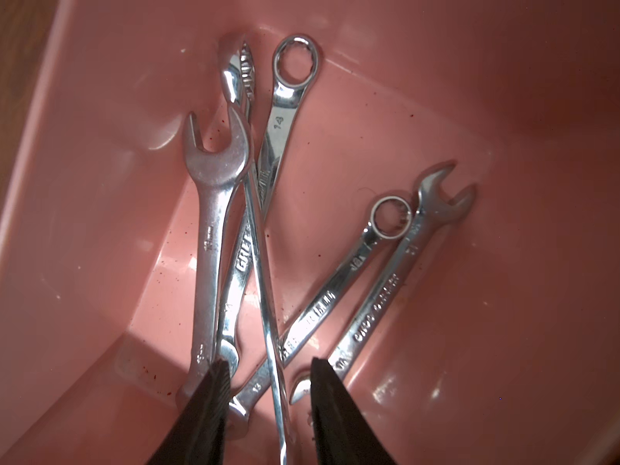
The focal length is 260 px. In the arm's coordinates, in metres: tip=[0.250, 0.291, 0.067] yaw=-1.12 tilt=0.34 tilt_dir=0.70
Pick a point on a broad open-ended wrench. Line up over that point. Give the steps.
Broad open-ended wrench: at (210, 241)
Where the gripper would land: (285, 312)
Gap right in the picture ≈ -0.038 m
Gap up in the picture ≈ 0.039 m
Picture right, in the arm's axes = (cos(yaw), sin(yaw)) = (cos(-1.12), sin(-1.12)) = (0.436, -0.900)
Picture up, in the arm's axes = (-sin(yaw), cos(yaw)) = (0.900, 0.436)
Move = gap right · picture right + gap up · picture up = -0.038 · (0.436, -0.900) + 0.039 · (0.900, 0.436) = (0.019, 0.051) m
Target = tip + move = (0.250, 0.291) + (0.019, 0.051) = (0.269, 0.342) m
Distance to move = √(0.019² + 0.051²) = 0.054 m
Lined up to begin with (within 0.02 m)? 0.054 ≥ 0.02, so no
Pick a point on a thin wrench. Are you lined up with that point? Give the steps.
Thin wrench: at (263, 281)
Where the gripper would land: (285, 312)
Gap right in the picture ≈ -0.012 m
Gap up in the picture ≈ 0.018 m
Picture right, in the arm's axes = (cos(yaw), sin(yaw)) = (cos(-1.12), sin(-1.12)) = (0.436, -0.900)
Picture up, in the arm's axes = (-sin(yaw), cos(yaw)) = (0.900, 0.436)
Move = gap right · picture right + gap up · picture up = -0.012 · (0.436, -0.900) + 0.018 · (0.900, 0.436) = (0.011, 0.019) m
Target = tip + move = (0.250, 0.291) + (0.011, 0.019) = (0.261, 0.310) m
Distance to move = √(0.011² + 0.019²) = 0.022 m
Lined up (within 0.02 m)? 0.022 ≥ 0.02, so no
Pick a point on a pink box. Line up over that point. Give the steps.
Pink box: at (53, 241)
Where the gripper would land: (285, 312)
Gap right in the picture ≈ -0.073 m
Gap up in the picture ≈ 0.047 m
Picture right, in the arm's axes = (cos(yaw), sin(yaw)) = (cos(-1.12), sin(-1.12)) = (0.436, -0.900)
Picture up, in the arm's axes = (-sin(yaw), cos(yaw)) = (0.900, 0.436)
Move = gap right · picture right + gap up · picture up = -0.073 · (0.436, -0.900) + 0.047 · (0.900, 0.436) = (0.010, 0.086) m
Target = tip + move = (0.250, 0.291) + (0.010, 0.086) = (0.260, 0.377) m
Distance to move = √(0.010² + 0.086²) = 0.087 m
Lined up to begin with (within 0.02 m)? 0.087 ≥ 0.02, so no
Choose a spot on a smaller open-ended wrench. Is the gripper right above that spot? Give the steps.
Smaller open-ended wrench: at (388, 290)
Where the gripper would land: (285, 312)
Gap right in the picture ≈ 0.054 m
Gap up in the picture ≈ 0.015 m
Picture right, in the arm's axes = (cos(yaw), sin(yaw)) = (cos(-1.12), sin(-1.12)) = (0.436, -0.900)
Picture up, in the arm's axes = (-sin(yaw), cos(yaw)) = (0.900, 0.436)
Move = gap right · picture right + gap up · picture up = 0.054 · (0.436, -0.900) + 0.015 · (0.900, 0.436) = (0.037, -0.042) m
Target = tip + move = (0.250, 0.291) + (0.037, -0.042) = (0.287, 0.249) m
Distance to move = √(0.037² + (-0.042)²) = 0.056 m
Lined up (within 0.02 m)? 0.056 ≥ 0.02, so no
